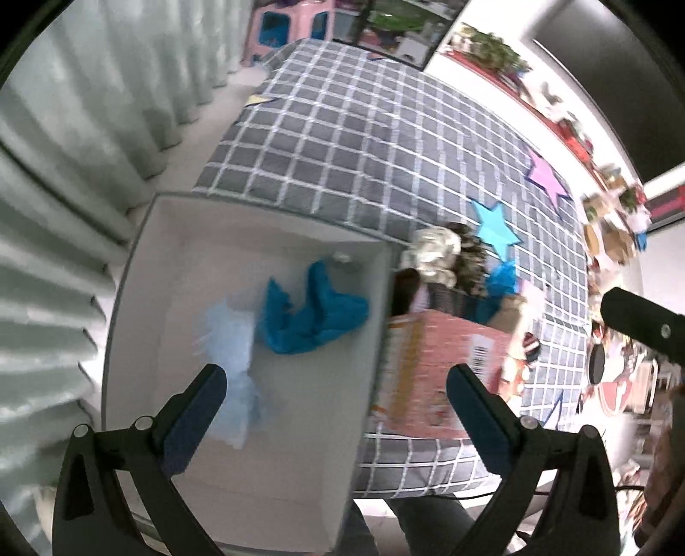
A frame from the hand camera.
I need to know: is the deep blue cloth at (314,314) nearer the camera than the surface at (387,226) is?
yes
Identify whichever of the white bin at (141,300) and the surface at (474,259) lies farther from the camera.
It's the surface at (474,259).
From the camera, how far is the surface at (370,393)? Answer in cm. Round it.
18 centimetres, roughly.
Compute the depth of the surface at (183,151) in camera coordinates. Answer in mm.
830 millimetres, roughly.
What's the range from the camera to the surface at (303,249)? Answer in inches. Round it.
10 inches, roughly.
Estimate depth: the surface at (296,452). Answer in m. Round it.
Roughly 0.24 metres.
